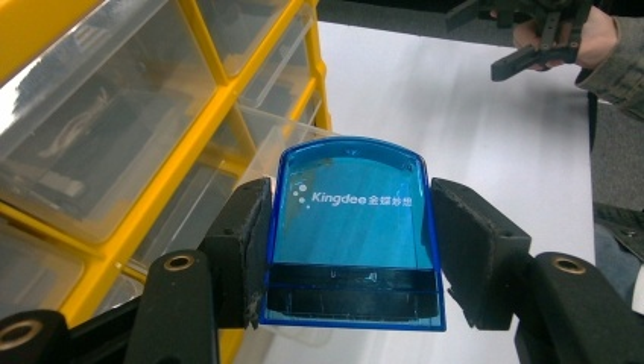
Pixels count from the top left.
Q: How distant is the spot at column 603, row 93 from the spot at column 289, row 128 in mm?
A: 380
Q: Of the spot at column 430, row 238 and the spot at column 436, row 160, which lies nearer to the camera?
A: spot at column 430, row 238
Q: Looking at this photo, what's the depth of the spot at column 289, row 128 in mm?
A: 217
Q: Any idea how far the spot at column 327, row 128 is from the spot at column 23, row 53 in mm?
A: 334
